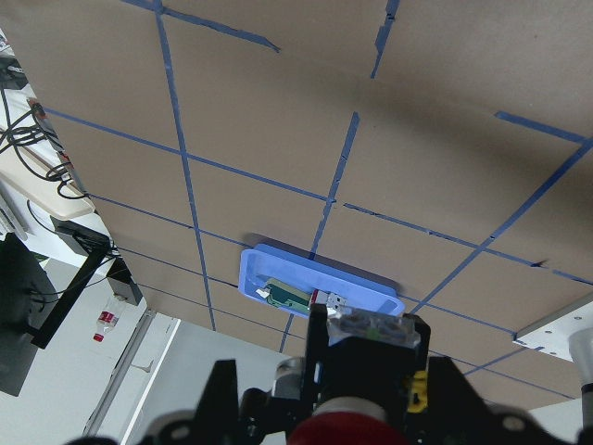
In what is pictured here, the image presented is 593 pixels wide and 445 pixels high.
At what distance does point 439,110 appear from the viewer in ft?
1.522

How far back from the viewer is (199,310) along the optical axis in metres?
1.333

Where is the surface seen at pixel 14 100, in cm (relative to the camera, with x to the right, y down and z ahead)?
(-52.8, -21.9, 78.3)

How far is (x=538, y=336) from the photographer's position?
2.628 feet

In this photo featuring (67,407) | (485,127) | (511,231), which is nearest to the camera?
(485,127)

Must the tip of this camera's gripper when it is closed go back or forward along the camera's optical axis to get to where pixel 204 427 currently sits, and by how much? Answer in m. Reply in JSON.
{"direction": "back", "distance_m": 0.049}

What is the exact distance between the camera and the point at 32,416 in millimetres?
2093

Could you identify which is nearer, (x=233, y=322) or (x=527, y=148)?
(x=527, y=148)

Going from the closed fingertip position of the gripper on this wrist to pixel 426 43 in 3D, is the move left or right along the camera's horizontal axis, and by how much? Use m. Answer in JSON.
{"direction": "right", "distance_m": 0.107}

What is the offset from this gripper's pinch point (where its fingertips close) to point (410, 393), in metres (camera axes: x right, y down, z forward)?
(0.032, 0.007, 0.007)

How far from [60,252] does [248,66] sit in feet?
4.215

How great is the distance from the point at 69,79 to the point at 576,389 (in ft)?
3.950

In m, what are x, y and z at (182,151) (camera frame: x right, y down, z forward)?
(-0.186, -0.106, 0.664)

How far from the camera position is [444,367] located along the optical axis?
0.463ft

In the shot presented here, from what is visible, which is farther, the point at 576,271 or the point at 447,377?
the point at 576,271

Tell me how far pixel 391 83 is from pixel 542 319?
0.563 m

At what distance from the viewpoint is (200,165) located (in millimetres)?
681

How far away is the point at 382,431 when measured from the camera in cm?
12.0

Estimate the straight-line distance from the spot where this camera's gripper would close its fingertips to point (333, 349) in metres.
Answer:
0.012

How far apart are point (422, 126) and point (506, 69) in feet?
0.351

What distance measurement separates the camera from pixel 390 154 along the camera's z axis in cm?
53.9

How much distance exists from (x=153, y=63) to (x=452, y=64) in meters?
0.350

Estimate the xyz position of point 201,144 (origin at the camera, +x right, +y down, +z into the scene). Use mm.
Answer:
(-148, -112, 634)

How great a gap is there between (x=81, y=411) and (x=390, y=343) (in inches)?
97.15

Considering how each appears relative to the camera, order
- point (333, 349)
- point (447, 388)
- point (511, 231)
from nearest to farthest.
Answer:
point (447, 388) < point (333, 349) < point (511, 231)

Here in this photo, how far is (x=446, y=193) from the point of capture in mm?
568

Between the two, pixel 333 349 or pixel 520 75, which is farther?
pixel 520 75
